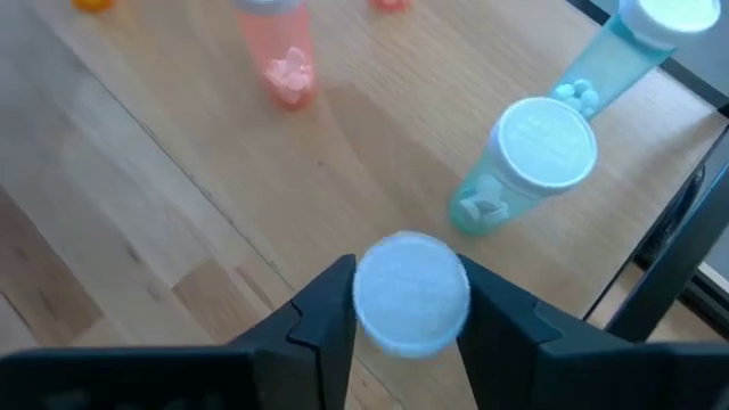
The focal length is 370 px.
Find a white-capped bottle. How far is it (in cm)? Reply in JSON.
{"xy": [411, 289], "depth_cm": 8.0}
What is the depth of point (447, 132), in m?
0.164
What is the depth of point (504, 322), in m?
0.069
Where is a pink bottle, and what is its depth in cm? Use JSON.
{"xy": [277, 51], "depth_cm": 13.7}
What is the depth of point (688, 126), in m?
0.172
